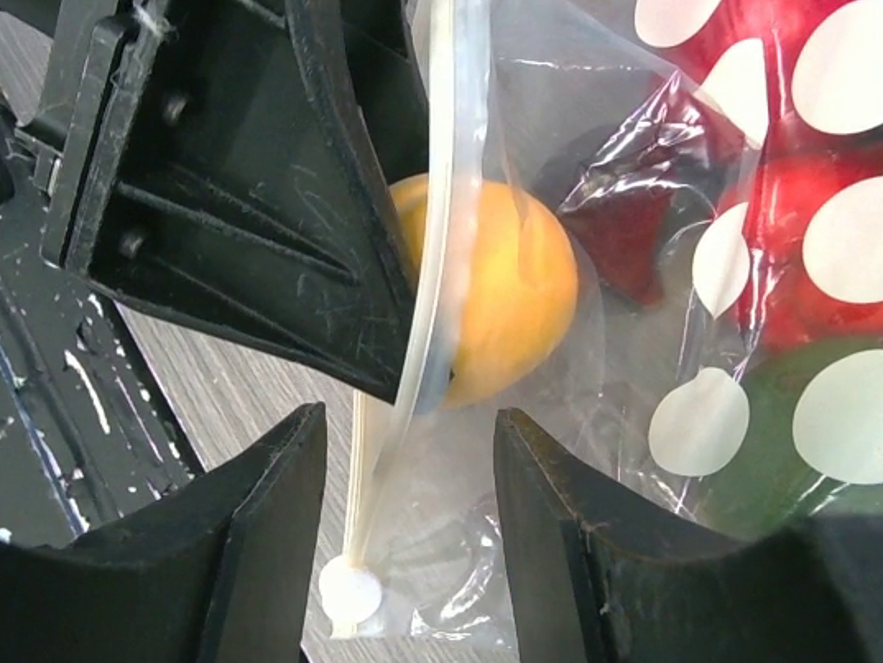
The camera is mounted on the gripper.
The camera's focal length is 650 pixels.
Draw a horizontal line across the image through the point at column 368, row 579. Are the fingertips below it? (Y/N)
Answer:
N
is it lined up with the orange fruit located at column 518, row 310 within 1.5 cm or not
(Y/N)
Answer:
N
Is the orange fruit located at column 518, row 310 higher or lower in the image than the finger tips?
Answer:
higher
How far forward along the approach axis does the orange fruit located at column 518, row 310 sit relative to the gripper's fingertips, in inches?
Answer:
0.6 in
